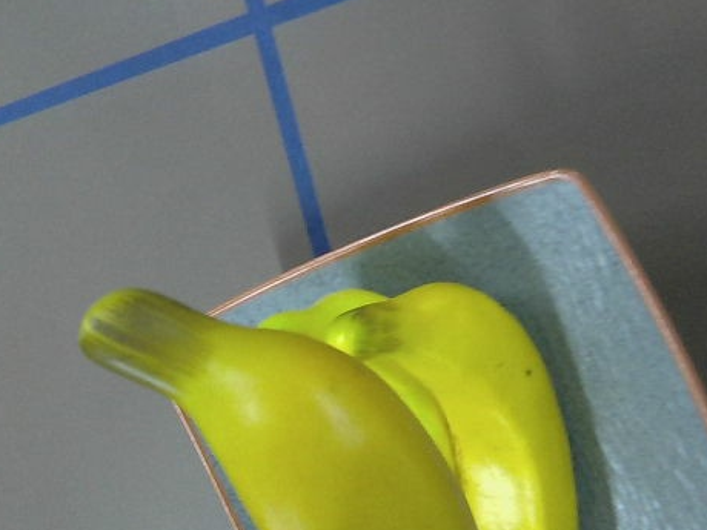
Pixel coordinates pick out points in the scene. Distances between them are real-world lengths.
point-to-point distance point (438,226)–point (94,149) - 9 in.
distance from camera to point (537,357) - 10 in.
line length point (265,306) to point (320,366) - 7 in.
